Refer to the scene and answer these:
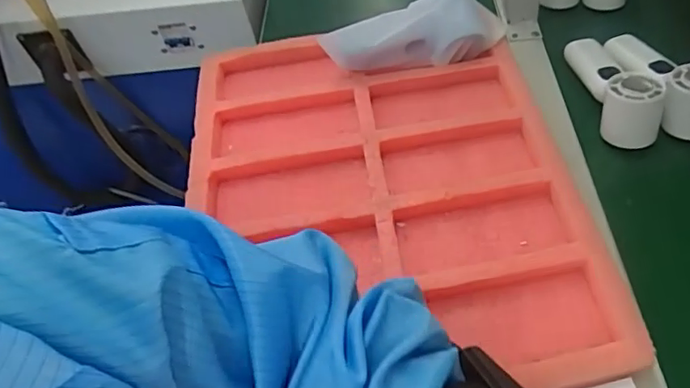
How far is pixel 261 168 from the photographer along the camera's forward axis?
1.708ft

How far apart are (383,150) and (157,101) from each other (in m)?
0.455

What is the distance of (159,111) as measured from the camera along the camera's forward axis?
0.858 meters

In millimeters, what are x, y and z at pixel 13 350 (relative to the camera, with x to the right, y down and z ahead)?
(-104, 50, 198)

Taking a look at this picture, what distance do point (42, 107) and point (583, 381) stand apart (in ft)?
2.536

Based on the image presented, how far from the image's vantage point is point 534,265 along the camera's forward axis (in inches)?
15.87

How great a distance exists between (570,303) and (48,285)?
13.50 inches

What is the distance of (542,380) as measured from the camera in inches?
14.00

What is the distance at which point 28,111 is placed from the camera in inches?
32.61

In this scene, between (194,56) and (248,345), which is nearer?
(248,345)

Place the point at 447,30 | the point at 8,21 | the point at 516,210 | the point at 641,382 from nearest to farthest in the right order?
1. the point at 641,382
2. the point at 516,210
3. the point at 447,30
4. the point at 8,21

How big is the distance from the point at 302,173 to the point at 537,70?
12.02 inches

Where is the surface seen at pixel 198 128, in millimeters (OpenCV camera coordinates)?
(-136, -64, 561)

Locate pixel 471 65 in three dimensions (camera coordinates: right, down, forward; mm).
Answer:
(133, -134, 554)

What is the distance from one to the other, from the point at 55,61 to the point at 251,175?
1.313 ft

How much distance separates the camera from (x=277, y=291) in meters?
0.297

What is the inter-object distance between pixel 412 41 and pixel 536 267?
27.3 cm

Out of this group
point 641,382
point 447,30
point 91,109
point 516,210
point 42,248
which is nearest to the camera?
point 42,248

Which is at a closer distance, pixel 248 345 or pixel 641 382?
pixel 248 345

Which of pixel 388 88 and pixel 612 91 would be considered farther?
pixel 388 88

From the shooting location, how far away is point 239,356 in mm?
299

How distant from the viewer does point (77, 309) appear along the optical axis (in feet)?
0.760

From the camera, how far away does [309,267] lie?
0.317 metres
